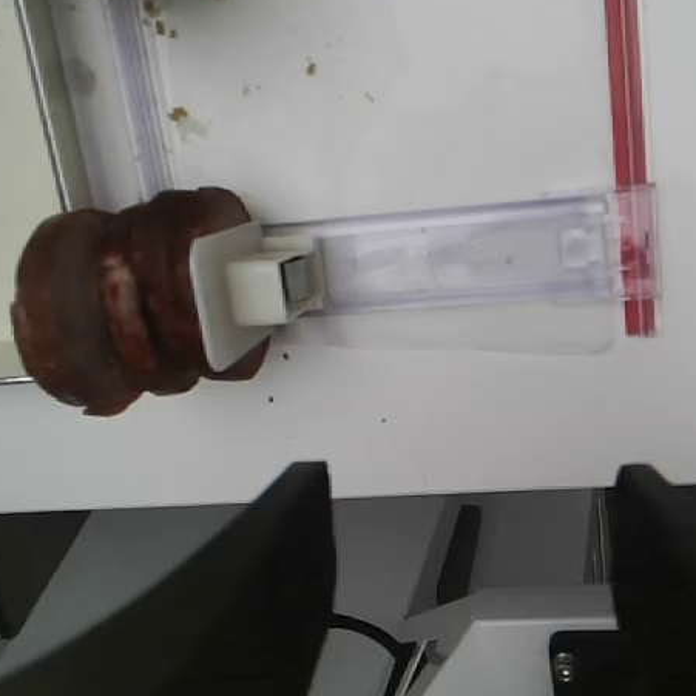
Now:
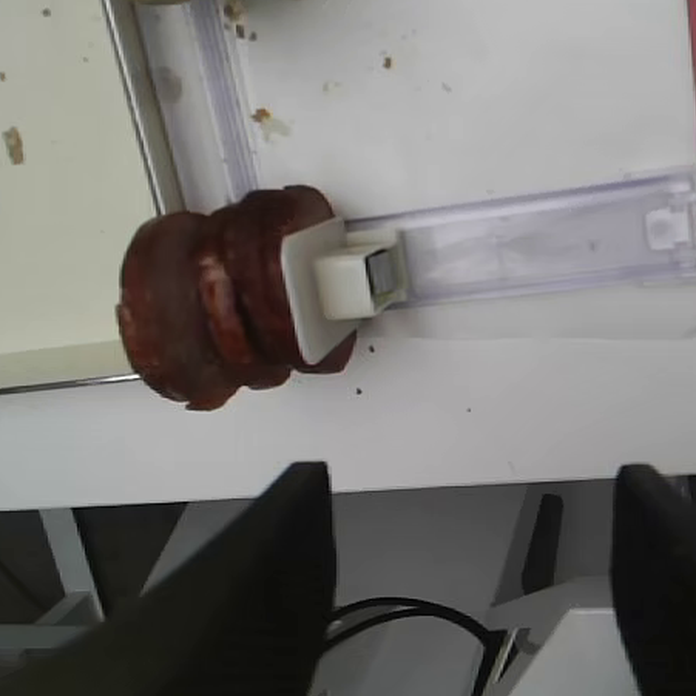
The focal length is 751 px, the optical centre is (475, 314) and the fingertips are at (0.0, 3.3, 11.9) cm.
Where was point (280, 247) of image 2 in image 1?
[189, 250]
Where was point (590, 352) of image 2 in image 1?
[505, 366]
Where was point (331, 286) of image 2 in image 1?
[242, 291]
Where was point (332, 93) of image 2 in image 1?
[253, 96]
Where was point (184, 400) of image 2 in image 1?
[81, 405]
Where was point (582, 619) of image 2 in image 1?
[487, 630]
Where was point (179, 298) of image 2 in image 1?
[80, 299]
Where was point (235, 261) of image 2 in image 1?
[141, 262]
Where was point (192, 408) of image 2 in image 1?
[89, 413]
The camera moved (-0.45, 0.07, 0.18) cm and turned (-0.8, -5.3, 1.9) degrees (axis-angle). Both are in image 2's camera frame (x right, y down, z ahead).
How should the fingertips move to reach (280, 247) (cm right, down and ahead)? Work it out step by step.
Match in image 1: (189, 250)
Lens distortion: small, but the point shifts too little to triangulate reliably
Depth by eye ≈ 22.0 cm
Right of the camera = (x - centre x) × depth / focal length = (280 - 475) × 22.0 / 751 = -5.7 cm
Down from the camera = (y - centre y) × depth / focal length = (247 - 314) × 22.0 / 751 = -2.0 cm
Offset = (right, down, depth) - fingertips = (-5.7, -2.0, 22.0) - (0.0, 3.3, 11.9) = (-5.7, -5.3, 10.1) cm
Is that point where the fingertips would close? no
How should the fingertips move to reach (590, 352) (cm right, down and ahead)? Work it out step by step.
Match in image 1: (505, 366)
Lens distortion: small
Without the rotation = (505, 366) rotated by (0.8, 5.3, -1.9) degrees = (577, 354)
Parallax in x = 577 - 590 = -13 px
Pixels from centre = 577 - 475 = 102 px
Depth = (focal length × move right - pixels from centre × move ahead) / parallax = (751 × (-0.45) - 102 × 0.18) / (-13) = (-337.95 - 18.36) / (-13) = -356.31 / (-13) = 27.4 cm
Right of the camera = (x - centre x) × depth / focal length = (590 - 475) × 27.4 / 751 = 4.2 cm
Down from the camera = (y - centre y) × depth / focal length = (352 - 314) × 27.4 / 751 = 1.4 cm
Offset = (right, down, depth) - fingertips = (4.2, 1.4, 27.4) - (0.0, 3.3, 11.9) = (4.2, -1.9, 15.5) cm
Is that point where the fingertips would close? no
